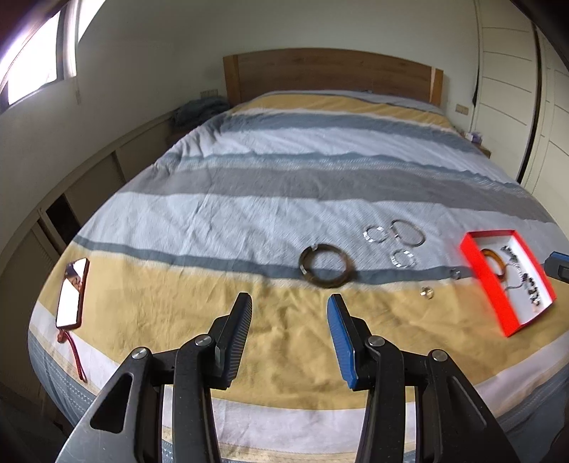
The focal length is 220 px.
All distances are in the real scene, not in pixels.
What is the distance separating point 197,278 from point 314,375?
20.4cm

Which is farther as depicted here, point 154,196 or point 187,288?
point 154,196

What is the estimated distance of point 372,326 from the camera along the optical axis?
9.52 inches

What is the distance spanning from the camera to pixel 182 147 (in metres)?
0.70

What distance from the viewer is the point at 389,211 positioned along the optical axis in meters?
0.40

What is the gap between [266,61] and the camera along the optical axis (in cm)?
128.7

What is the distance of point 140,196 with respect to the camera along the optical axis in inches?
18.24

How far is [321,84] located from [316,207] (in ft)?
5.03

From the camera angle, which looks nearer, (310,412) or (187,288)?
(310,412)

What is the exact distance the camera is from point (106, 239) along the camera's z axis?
0.35 m

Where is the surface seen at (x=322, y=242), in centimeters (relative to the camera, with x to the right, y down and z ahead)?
(5.2, -0.1, 34.6)

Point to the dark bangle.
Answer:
(326, 265)

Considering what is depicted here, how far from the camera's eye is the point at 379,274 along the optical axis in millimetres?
299

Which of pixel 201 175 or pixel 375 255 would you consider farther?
pixel 201 175

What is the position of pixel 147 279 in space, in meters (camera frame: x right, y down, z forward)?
(-0.222, 0.057, 0.287)

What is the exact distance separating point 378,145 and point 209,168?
578 mm

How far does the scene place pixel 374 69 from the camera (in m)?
1.24

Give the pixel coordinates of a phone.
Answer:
[73,292]

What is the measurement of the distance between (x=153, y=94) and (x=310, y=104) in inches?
45.48
